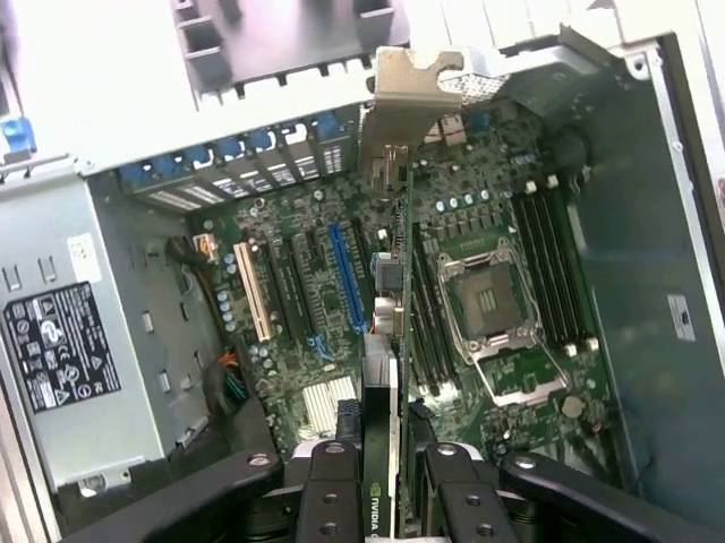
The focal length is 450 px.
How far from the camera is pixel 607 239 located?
13.88 inches

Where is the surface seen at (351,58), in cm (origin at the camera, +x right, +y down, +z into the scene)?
(-0.9, -20.3, 41.2)

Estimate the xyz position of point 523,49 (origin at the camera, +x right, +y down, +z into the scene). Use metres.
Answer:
(0.097, -0.136, 0.264)

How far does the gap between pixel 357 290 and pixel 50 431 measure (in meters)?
0.238

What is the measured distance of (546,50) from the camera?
0.263 metres

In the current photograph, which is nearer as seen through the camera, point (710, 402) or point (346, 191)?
point (710, 402)

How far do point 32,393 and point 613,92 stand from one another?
398 millimetres

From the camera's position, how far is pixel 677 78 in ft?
0.817

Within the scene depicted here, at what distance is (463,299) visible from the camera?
397mm

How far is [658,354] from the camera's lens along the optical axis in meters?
0.322

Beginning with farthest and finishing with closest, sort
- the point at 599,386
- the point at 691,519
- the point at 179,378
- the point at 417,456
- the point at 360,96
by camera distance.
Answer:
the point at 599,386 → the point at 691,519 → the point at 179,378 → the point at 360,96 → the point at 417,456

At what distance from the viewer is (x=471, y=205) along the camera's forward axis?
397mm

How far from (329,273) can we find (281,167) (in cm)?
10.8

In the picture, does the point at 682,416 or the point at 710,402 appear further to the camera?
the point at 682,416

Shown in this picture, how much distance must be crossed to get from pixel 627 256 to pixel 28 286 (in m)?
0.393

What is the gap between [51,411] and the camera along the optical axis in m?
0.247

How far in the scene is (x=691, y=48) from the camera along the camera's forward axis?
0.799ft

